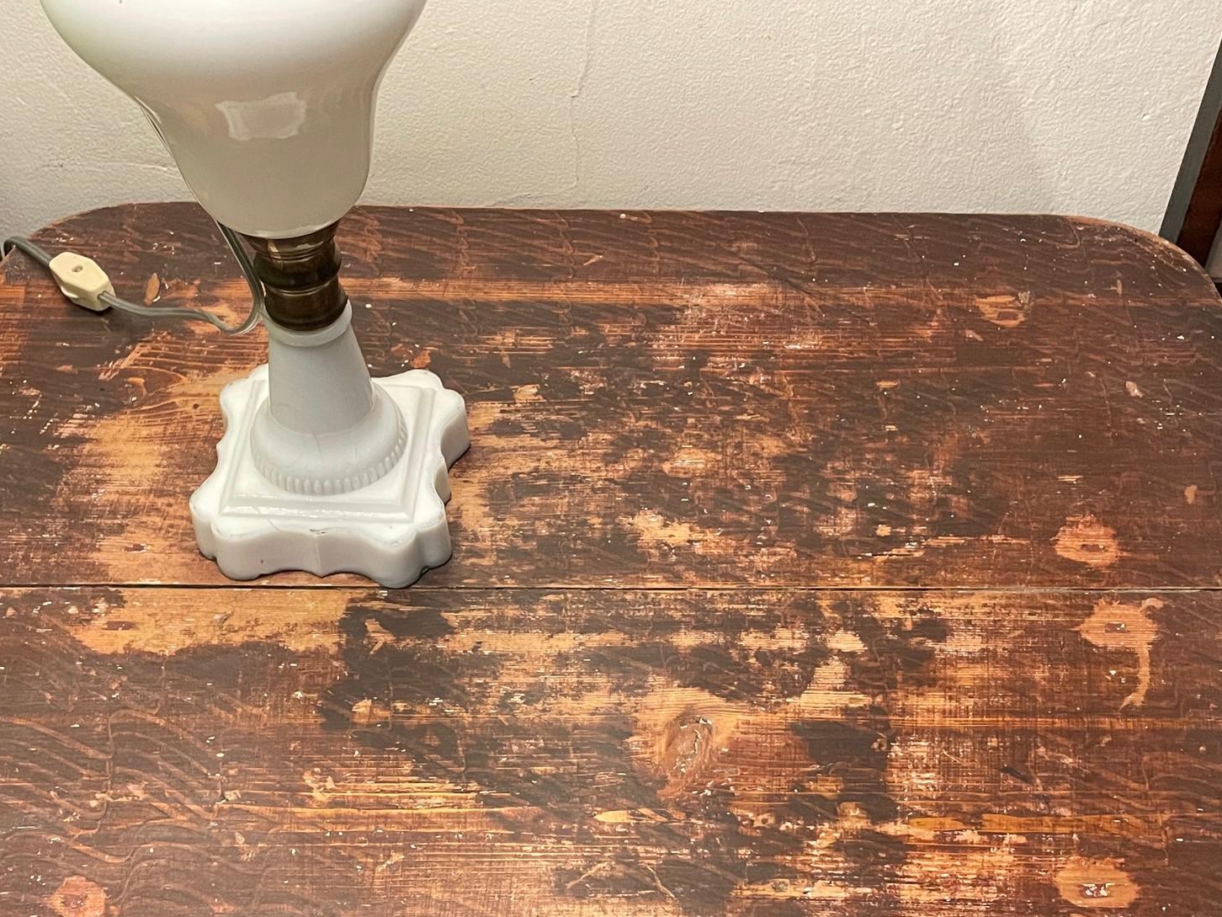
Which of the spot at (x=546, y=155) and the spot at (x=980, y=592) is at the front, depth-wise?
The spot at (x=980, y=592).

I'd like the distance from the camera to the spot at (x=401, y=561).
Roughly 1030 millimetres.

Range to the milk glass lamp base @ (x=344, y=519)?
Roughly 1031 millimetres.

